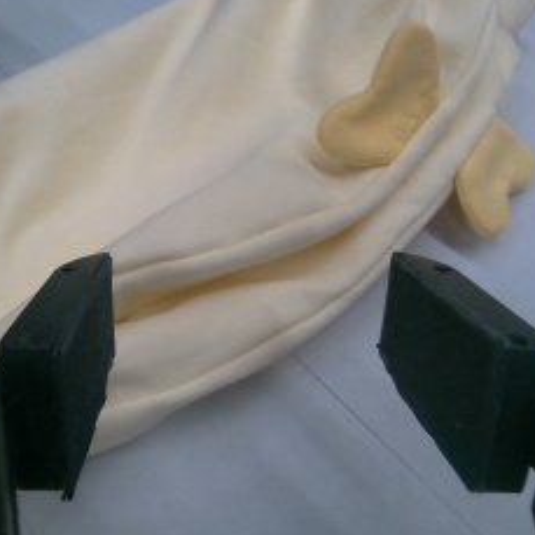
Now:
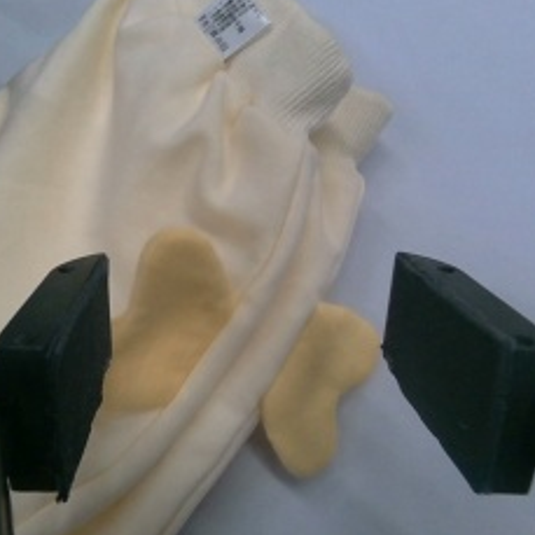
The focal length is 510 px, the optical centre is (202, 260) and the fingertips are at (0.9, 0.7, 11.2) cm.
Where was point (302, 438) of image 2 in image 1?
[487, 204]
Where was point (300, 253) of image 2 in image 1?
[486, 74]
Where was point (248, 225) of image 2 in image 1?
[451, 46]
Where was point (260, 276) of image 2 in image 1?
[459, 82]
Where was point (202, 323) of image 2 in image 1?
[418, 107]
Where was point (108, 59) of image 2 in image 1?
out of view
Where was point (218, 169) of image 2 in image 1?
[422, 12]
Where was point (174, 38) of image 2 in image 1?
out of view
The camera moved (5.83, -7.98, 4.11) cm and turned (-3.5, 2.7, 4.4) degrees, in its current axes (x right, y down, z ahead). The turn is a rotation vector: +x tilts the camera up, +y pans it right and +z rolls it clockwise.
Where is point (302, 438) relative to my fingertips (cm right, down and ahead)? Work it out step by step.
In image 1: (487, 204)
Lens distortion: small
With the camera's turn undone = (487, 204) rotated by (3.5, -2.7, -4.4) degrees = (453, 153)
Parallax in y = 153 - 438 = -285 px
Pixels from centre = 153 - 260 = -107 px
Depth = (focal length * move down - pixels from centre * move ahead) / parallax = (510 * (-7.98) - (-107) * 4.11) / (-285) = (-4069.8 - (-439.77)) / (-285) = -3630.03 / (-285) = 12.7 cm
Right of the camera = (x - centre x) * depth / focal length = (302 - 202) * 12.7 / 510 = 2.5 cm
Down from the camera = (y - centre y) * depth / focal length = (438 - 260) * 12.7 / 510 = 4.4 cm
Offset = (right, down, depth) - fingertips = (2.5, 4.4, 12.7) - (0.9, 0.7, 11.2) = (1.6, 3.7, 1.5) cm
Would closing now pinch that exact spot? no
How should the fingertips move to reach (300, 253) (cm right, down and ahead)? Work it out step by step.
In image 1: (486, 74)
Lens distortion: small
With the camera's turn undone = (486, 74) rotated by (3.5, -2.7, -4.4) degrees = (446, 22)
Parallax in y = 22 - 253 = -231 px
Pixels from centre = 22 - 260 = -238 px
Depth = (focal length * move down - pixels from centre * move ahead) / parallax = (510 * (-7.98) - (-238) * 4.11) / (-231) = (-4069.8 - (-978.18)) / (-231) = -3091.62 / (-231) = 13.4 cm
Right of the camera = (x - centre x) * depth / focal length = (300 - 202) * 13.4 / 510 = 2.6 cm
Down from the camera = (y - centre y) * depth / focal length = (253 - 260) * 13.4 / 510 = -0.2 cm
Offset = (right, down, depth) - fingertips = (2.6, -0.2, 13.4) - (0.9, 0.7, 11.2) = (1.7, -0.9, 2.2) cm
Would closing now pinch that exact spot? no
